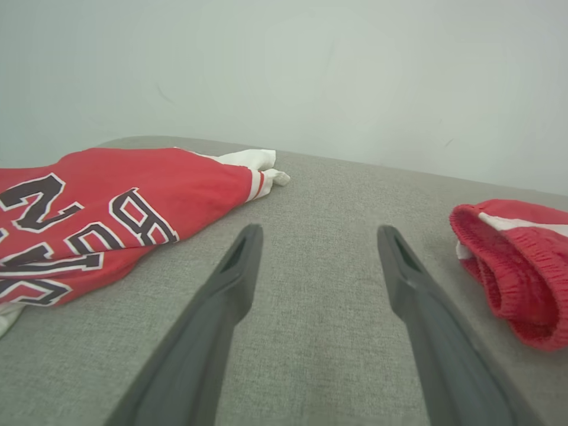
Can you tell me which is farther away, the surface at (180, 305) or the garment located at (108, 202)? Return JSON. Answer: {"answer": "garment located at (108, 202)"}
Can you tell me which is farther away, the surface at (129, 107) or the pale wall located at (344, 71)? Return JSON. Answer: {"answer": "surface at (129, 107)"}
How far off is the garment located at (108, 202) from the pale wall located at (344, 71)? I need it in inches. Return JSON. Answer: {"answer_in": 18}
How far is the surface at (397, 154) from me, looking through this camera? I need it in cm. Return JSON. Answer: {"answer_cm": 58}
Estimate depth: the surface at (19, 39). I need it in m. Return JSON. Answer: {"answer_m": 0.57}
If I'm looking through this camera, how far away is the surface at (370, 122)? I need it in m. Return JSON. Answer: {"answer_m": 0.56}
